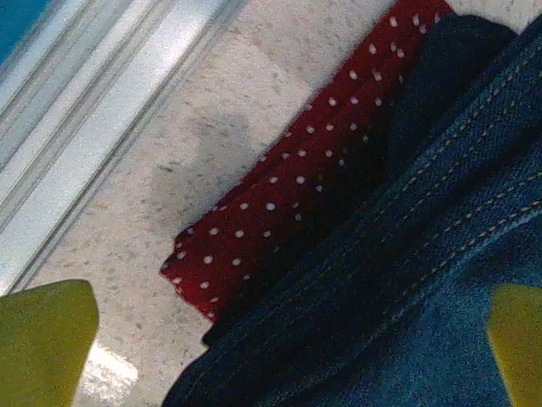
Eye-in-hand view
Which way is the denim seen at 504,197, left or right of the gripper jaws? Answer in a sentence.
Relative to my fingers, the denim seen at 504,197 is on my right.
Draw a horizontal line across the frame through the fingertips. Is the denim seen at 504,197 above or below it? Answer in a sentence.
The denim seen at 504,197 appears above the fingertips in the frame.
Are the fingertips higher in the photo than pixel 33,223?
No.
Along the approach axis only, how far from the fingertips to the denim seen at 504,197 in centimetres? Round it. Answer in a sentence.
Depth-wise, along the approach, the denim seen at 504,197 lies in front of the fingers by 4 cm.
